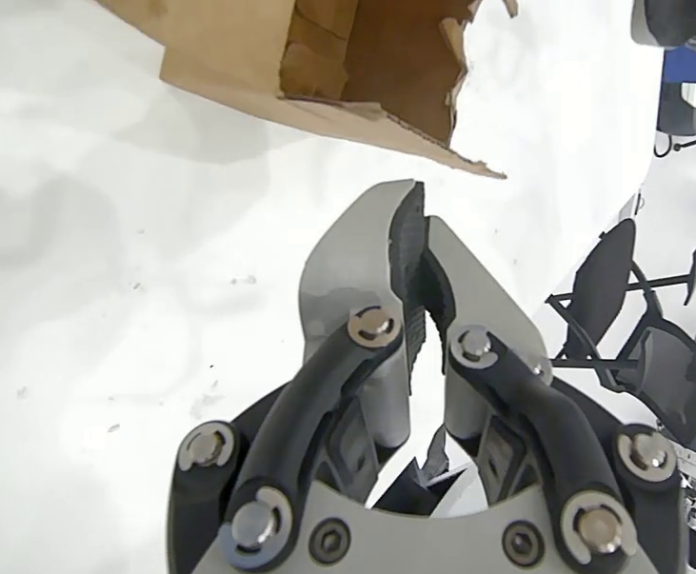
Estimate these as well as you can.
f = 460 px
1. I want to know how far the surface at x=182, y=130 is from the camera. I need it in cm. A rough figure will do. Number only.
19
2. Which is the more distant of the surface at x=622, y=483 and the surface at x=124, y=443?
surface at x=124, y=443
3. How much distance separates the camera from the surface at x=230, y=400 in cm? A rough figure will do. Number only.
26
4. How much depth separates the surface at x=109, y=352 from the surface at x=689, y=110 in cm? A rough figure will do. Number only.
170
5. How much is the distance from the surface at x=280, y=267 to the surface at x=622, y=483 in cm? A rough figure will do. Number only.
20
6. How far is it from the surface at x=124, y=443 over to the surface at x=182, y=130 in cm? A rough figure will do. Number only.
14
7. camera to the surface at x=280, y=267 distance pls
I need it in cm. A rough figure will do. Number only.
24
